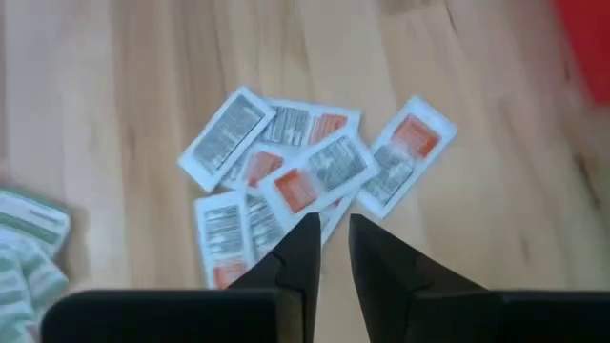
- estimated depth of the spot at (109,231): 19.6 cm
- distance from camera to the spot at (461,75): 17.0 cm
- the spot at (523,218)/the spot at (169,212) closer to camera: The spot at (523,218)
